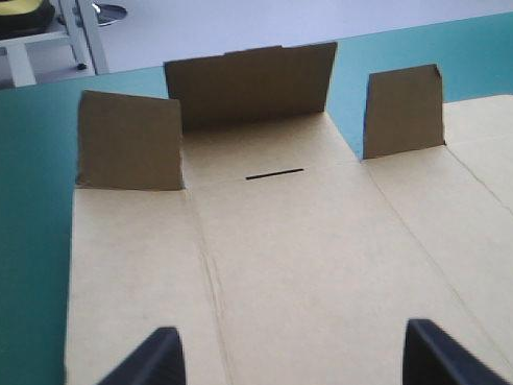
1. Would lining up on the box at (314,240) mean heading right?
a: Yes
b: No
a: Yes
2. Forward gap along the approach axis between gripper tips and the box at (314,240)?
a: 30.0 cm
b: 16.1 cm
a: 30.0 cm
